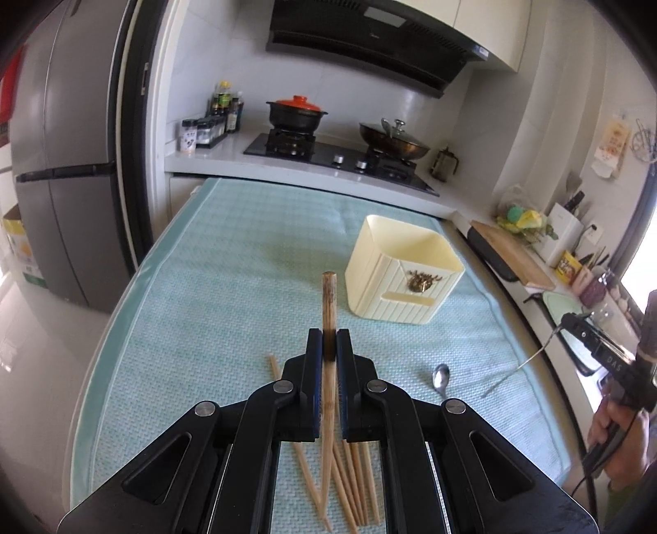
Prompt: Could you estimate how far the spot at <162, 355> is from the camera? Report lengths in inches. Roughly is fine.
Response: 10

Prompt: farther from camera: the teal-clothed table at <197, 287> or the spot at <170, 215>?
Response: spot at <170, 215>

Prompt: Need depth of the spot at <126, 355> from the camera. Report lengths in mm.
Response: 241

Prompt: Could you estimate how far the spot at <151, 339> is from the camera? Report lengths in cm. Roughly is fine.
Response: 27

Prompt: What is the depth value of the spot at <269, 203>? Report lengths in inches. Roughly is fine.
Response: 25

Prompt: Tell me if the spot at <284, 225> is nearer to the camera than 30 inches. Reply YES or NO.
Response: YES

